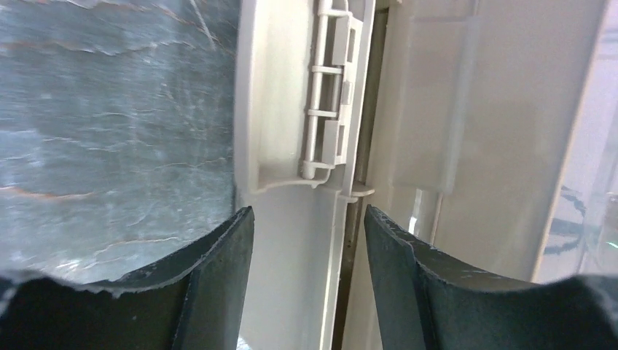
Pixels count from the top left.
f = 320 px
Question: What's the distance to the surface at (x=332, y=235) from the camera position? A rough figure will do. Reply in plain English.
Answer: The z-distance from the camera to the surface at (x=332, y=235) is 17 cm.

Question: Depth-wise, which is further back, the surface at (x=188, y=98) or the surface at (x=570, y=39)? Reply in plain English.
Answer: Of the surface at (x=188, y=98) and the surface at (x=570, y=39), the more distant from the viewpoint is the surface at (x=188, y=98).

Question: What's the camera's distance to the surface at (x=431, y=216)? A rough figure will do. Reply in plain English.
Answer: From the lens, the surface at (x=431, y=216) is about 16 cm away.

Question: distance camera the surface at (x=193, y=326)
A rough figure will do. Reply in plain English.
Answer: Seen from the camera, the surface at (x=193, y=326) lies at a depth of 7 cm.

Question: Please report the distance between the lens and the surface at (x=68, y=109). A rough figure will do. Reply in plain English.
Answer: The picture puts the surface at (x=68, y=109) at a depth of 15 cm.

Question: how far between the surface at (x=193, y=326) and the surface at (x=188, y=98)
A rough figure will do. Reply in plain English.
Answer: The direct distance between the surface at (x=193, y=326) and the surface at (x=188, y=98) works out to 16 cm.

